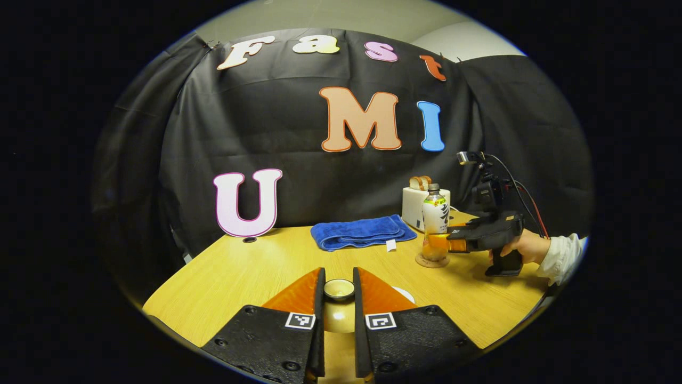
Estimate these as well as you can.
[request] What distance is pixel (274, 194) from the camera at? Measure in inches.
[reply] Depth: 26.1 in.
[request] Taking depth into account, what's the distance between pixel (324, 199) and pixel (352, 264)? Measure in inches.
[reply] I'd say 15.7 in.
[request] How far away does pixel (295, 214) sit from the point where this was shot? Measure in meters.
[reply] 0.731 m or so.
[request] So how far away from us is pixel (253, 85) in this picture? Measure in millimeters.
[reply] 545 mm, roughly.
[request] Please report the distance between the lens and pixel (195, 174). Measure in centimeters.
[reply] About 55.6 cm.
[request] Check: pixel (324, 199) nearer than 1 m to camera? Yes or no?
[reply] Yes.
